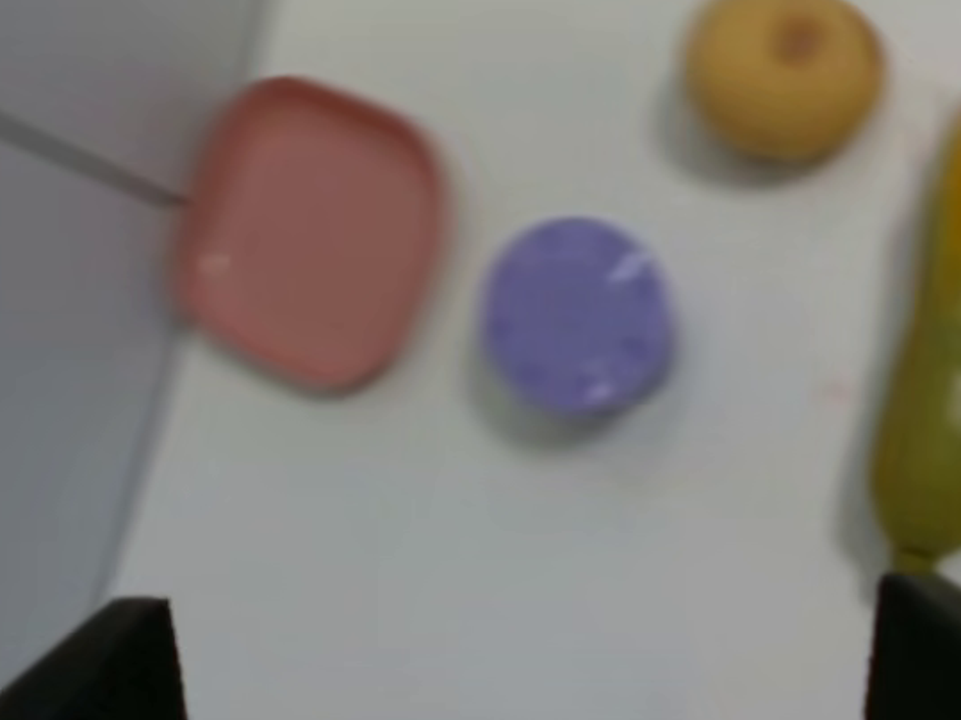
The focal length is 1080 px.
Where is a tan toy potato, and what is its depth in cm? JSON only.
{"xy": [785, 68], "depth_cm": 40.2}
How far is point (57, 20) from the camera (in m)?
0.431
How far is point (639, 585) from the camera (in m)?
0.446
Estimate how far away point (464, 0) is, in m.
0.517
